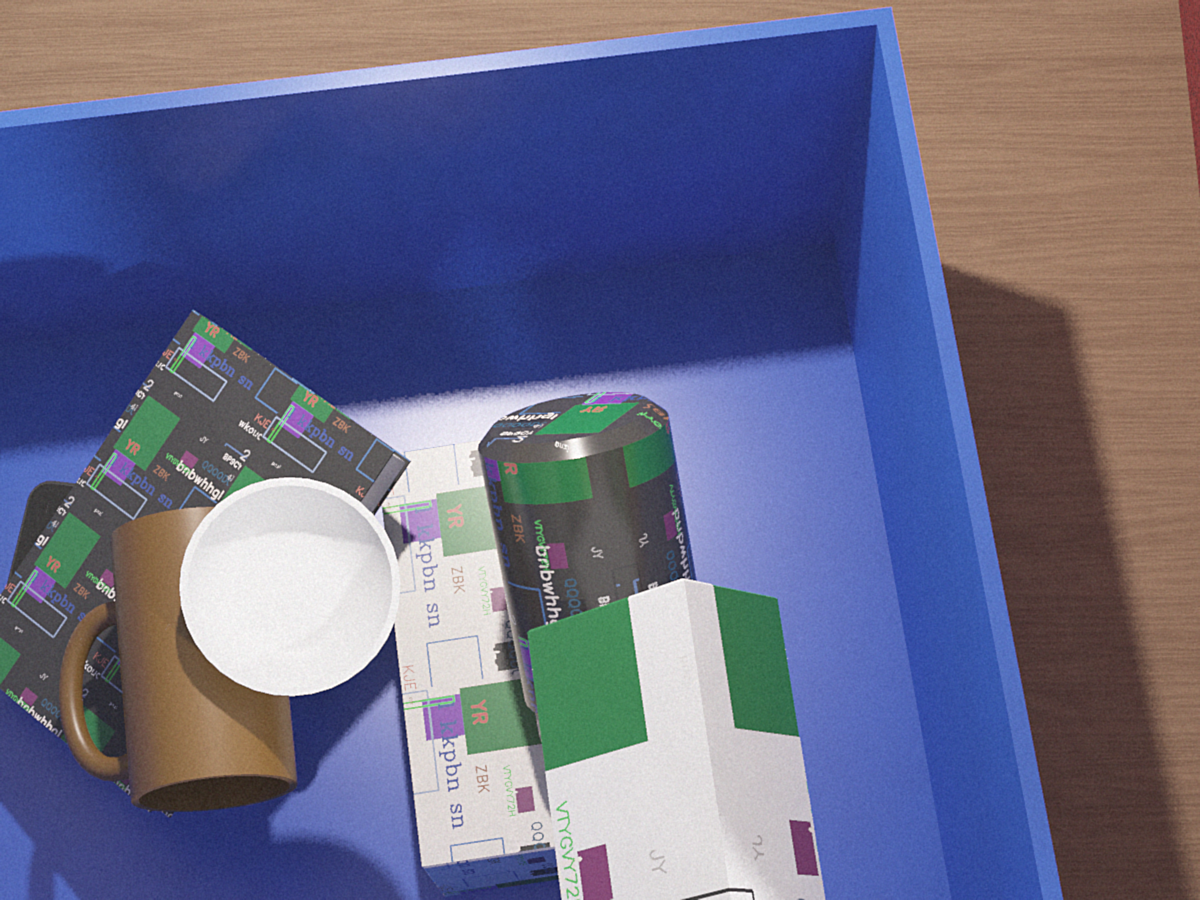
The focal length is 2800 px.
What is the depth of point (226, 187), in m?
1.214
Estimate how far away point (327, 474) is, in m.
1.193
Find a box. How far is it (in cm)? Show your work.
Pixel: (464, 684)
Opposite edges: (436, 447), (492, 888)
Size in pixels = sqrt((492 - 436)^2 + (888 - 447)^2) = 445 px
Physical size ≈ 19.6 cm
Distance = focal length * physical size / size in pixels = 2800 * 19.6 / 445 = 123.3 cm
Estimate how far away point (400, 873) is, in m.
1.250
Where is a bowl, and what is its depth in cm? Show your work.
Pixel: (290, 586)
Opposite edges: (180, 586), (399, 586)
Size in pixels = 399 - 180 = 219 px
Physical size ≈ 8.7 cm
Distance = focal length * physical size / size in pixels = 2800 * 8.7 / 219 = 111.2 cm
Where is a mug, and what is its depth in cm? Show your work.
Pixel: (173, 689)
Opposite edges: (143, 517), (192, 811)
Size in pixels = sqrt((192 - 143)^2 + (811 - 517)^2) = 298 px
Physical size ≈ 12.6 cm
Distance = focal length * physical size / size in pixels = 2800 * 12.6 / 298 = 118.4 cm
